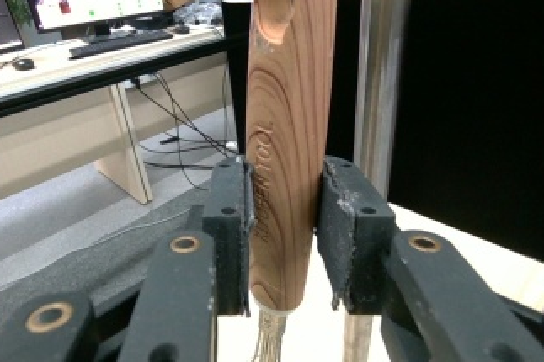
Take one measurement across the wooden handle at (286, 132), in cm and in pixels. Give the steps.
Actual size ≈ 2.0 cm
Edge pixels: (247, 130), (326, 135)
Size in pixels = √((326 - 247)² + (135 - 130)²) = 79 px
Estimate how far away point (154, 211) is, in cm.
154.9
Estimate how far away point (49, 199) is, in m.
1.659
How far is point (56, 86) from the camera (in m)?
0.854
